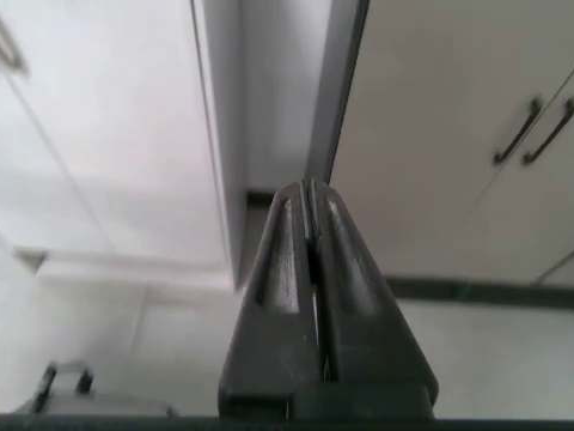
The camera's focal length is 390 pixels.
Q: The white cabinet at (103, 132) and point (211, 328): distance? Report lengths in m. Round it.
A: about 0.59 meters
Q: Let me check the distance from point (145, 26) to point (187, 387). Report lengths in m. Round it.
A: about 0.81 meters
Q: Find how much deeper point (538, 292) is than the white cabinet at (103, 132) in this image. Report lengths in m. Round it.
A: about 0.51 meters
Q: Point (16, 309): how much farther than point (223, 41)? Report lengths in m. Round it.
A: about 0.39 meters
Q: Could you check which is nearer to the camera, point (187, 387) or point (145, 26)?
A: point (145, 26)
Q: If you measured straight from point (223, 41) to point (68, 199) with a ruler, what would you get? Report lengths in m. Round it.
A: about 0.50 meters
